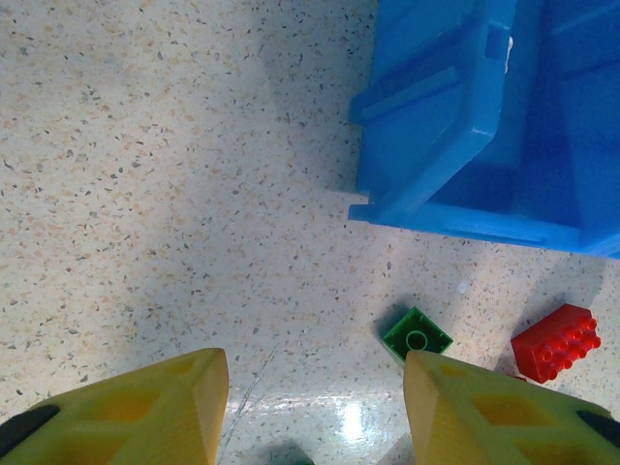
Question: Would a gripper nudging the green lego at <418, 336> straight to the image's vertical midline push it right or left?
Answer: Left

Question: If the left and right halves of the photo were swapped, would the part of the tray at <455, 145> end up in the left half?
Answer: Yes

